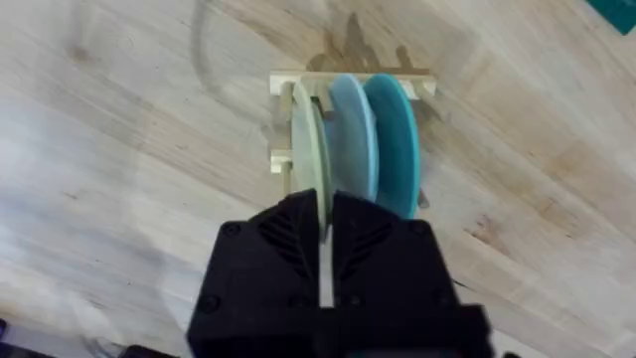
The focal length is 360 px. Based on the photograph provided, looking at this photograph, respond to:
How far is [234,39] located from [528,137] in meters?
0.260

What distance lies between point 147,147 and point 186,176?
0.039m

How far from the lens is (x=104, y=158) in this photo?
0.997 ft

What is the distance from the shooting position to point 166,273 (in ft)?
1.228

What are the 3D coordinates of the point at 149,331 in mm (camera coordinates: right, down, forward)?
(-199, 182, 417)

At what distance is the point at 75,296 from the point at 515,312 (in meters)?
0.501

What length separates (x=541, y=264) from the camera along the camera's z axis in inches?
15.85

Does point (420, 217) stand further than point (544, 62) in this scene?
Yes

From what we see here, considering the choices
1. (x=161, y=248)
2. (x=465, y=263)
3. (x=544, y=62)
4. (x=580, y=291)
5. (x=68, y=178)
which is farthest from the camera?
(x=580, y=291)

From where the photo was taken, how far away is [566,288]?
427 mm

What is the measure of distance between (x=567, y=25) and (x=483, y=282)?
0.897ft

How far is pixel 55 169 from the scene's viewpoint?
306mm

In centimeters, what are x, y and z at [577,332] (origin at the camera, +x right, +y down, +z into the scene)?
(33.3, 20.7, 47.3)

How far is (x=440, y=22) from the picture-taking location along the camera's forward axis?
266 millimetres

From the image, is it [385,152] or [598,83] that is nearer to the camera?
[385,152]

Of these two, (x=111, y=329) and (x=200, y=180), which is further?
(x=111, y=329)

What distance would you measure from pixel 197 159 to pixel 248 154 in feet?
0.145

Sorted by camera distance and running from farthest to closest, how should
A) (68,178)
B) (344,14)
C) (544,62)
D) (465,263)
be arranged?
(465,263) → (68,178) → (544,62) → (344,14)

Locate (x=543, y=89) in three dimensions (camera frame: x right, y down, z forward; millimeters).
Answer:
(181, -69, 298)

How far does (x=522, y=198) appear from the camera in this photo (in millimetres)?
354

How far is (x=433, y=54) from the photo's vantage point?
10.92 inches

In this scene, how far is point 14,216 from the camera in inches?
12.86

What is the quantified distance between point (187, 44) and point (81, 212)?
18.8 cm
